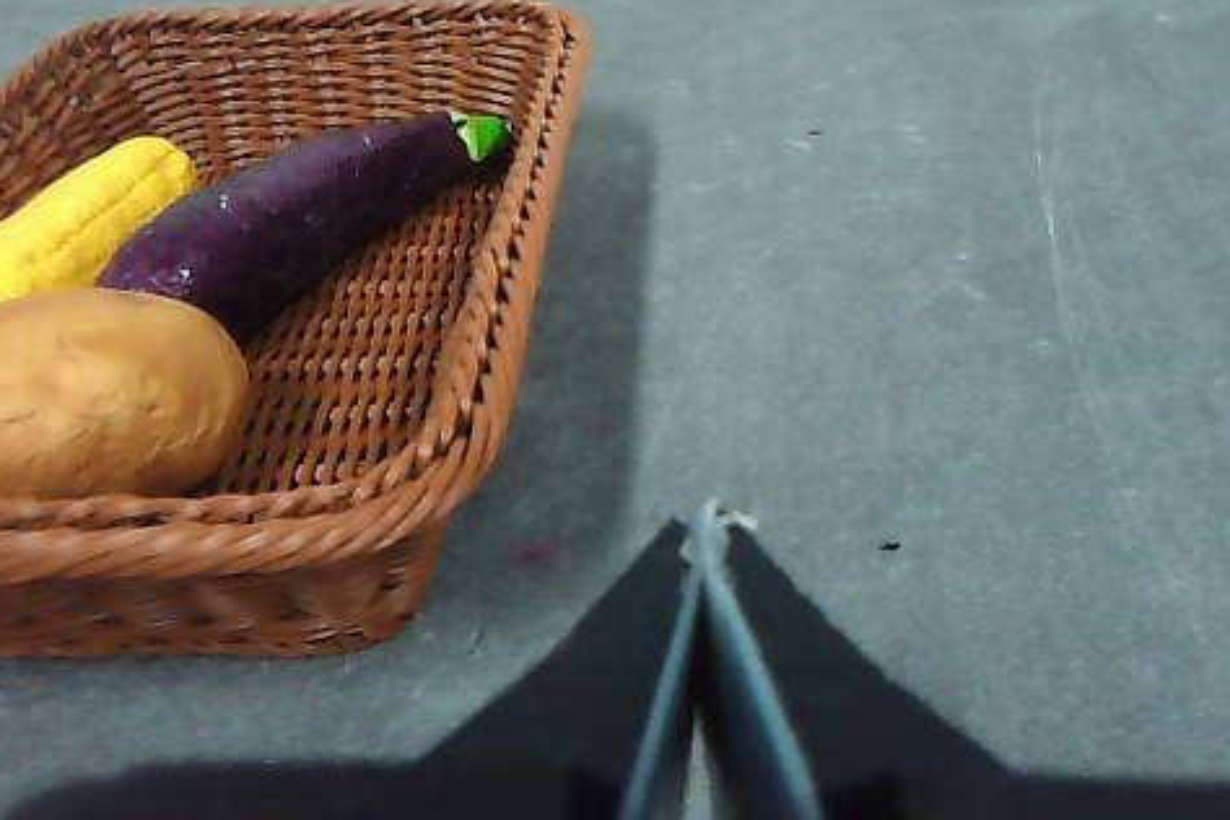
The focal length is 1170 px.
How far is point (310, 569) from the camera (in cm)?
22.9
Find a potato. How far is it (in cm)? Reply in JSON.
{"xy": [58, 393], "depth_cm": 25.0}
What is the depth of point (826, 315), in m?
0.38
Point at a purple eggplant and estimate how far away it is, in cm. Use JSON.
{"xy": [255, 237], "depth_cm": 33.6}
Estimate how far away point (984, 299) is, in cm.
38.6
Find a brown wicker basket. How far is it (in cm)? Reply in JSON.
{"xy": [387, 374], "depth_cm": 33.8}
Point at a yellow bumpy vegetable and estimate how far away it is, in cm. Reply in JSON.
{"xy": [58, 242], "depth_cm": 32.3}
